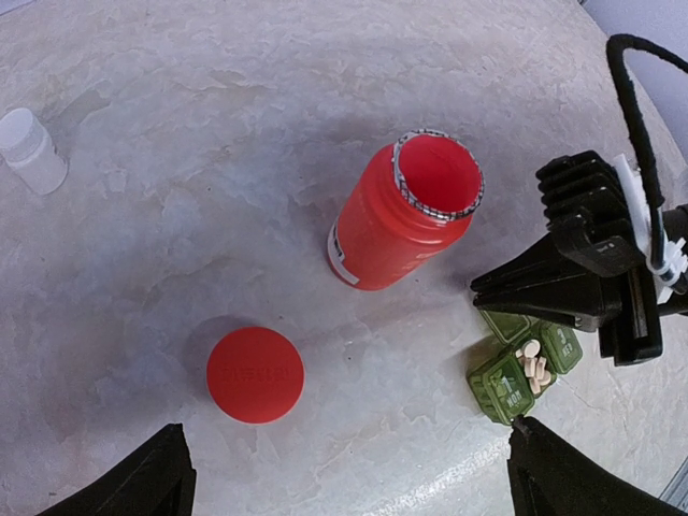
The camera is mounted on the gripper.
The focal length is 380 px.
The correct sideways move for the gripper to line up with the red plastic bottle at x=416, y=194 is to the right.
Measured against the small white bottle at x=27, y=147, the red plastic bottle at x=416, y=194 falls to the right in the image.
